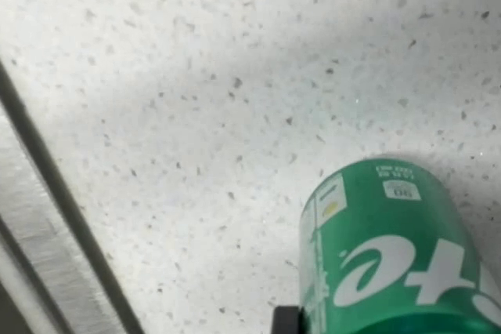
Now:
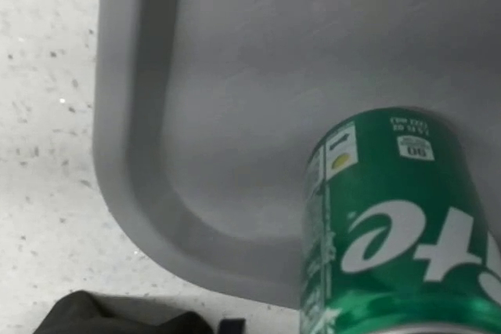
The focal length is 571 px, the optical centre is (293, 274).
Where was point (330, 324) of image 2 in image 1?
moved
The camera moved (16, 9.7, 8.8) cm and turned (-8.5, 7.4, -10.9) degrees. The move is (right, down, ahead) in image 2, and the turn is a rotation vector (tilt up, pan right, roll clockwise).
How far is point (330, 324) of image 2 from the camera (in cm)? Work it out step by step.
In image 1: it moved, so can't triangulate
Depth ≈ 13.8 cm
